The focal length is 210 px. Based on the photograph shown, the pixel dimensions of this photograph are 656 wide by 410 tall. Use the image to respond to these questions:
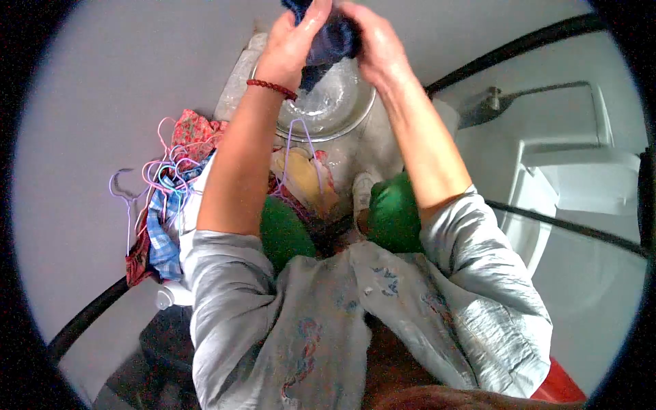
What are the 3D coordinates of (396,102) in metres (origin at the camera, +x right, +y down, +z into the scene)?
(0.070, -0.110, 0.211)

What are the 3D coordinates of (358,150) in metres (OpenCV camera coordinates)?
(0.086, -0.176, 0.728)

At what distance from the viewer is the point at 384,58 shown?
17.5cm

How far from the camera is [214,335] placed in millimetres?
128

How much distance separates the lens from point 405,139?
0.772ft

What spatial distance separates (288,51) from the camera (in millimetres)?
161

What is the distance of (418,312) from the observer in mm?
180

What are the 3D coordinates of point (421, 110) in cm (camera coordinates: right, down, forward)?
(9.7, -10.0, 20.5)

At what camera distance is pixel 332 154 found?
707 mm

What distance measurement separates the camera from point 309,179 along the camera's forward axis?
64.3cm

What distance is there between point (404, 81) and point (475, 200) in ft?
0.541

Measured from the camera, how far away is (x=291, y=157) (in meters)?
0.634

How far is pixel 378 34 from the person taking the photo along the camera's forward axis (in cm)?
15.8
